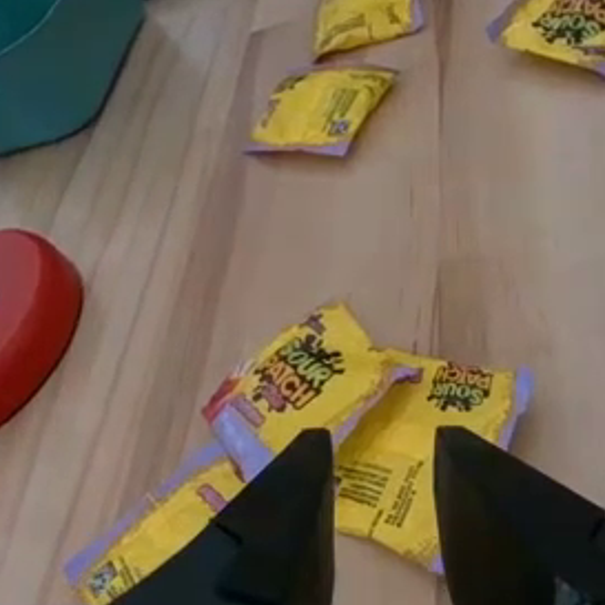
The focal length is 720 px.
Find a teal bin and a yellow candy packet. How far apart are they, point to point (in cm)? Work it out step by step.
Teal bin: pixel (21, 89), depth ≈ 49.0 cm
Yellow candy packet: pixel (468, 397), depth ≈ 26.5 cm
Difference in the image plane ≈ 32.1 cm
Depth difference = 49.0 − 26.5 = 22.5 cm
Distance = √(difference in the image plane² + depth difference²) = √(32.1² + 22.5²) = 39.2 cm
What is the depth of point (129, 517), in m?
0.292
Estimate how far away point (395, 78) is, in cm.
41.1
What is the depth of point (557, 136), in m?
0.344
